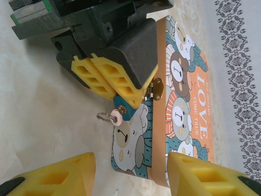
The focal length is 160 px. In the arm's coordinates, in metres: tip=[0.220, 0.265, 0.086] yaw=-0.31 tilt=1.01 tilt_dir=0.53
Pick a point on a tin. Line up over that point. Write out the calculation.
Tin: at (183, 101)
Going straight down, the gripper lands at: (68, 152)
Gap right in the image ≈ 0.087 m
Gap up in the image ≈ 0.049 m
Image right, in the arm's axes = (cos(yaw), sin(yaw)) = (cos(-0.31), sin(-0.31)) = (0.952, -0.305)
Image up, in the arm's axes = (-sin(yaw), cos(yaw)) = (0.305, 0.952)
Move = gap right * image right + gap up * image up = 0.087 * (0.952, -0.305) + 0.049 * (0.305, 0.952) = (0.098, 0.020) m
Target = tip + move = (0.220, 0.265) + (0.098, 0.020) = (0.318, 0.285) m
Length of the move = sqrt(0.098^2 + 0.020^2) = 0.100 m
Lined up before the move (within 0.02 m)? 0.100 >= 0.02, so no
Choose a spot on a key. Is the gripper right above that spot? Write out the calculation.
Key: at (116, 118)
Going straight down, the gripper lands at: (68, 152)
Gap right in the image ≈ 0.021 m
Gap up in the image ≈ 0.029 m
Image right, in the arm's axes = (cos(yaw), sin(yaw)) = (cos(-0.31), sin(-0.31)) = (0.952, -0.305)
Image up, in the arm's axes = (-sin(yaw), cos(yaw)) = (0.305, 0.952)
Move = gap right * image right + gap up * image up = 0.021 * (0.952, -0.305) + 0.029 * (0.305, 0.952) = (0.029, 0.021) m
Target = tip + move = (0.220, 0.265) + (0.029, 0.021) = (0.249, 0.286) m
Length of the move = sqrt(0.029^2 + 0.021^2) = 0.036 m
Lined up (within 0.02 m)? 0.036 >= 0.02, so no
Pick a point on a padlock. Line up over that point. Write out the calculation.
Padlock: at (127, 110)
Going straight down, the gripper lands at: (68, 152)
Gap right in the image ≈ 0.024 m
Gap up in the image ≈ 0.035 m
Image right, in the arm's axes = (cos(yaw), sin(yaw)) = (cos(-0.31), sin(-0.31)) = (0.952, -0.305)
Image up, in the arm's axes = (-sin(yaw), cos(yaw)) = (0.305, 0.952)
Move = gap right * image right + gap up * image up = 0.024 * (0.952, -0.305) + 0.035 * (0.305, 0.952) = (0.034, 0.026) m
Target = tip + move = (0.220, 0.265) + (0.034, 0.026) = (0.254, 0.291) m
Length of the move = sqrt(0.034^2 + 0.026^2) = 0.043 m
Lined up before the move (within 0.02 m)? 0.043 >= 0.02, so no
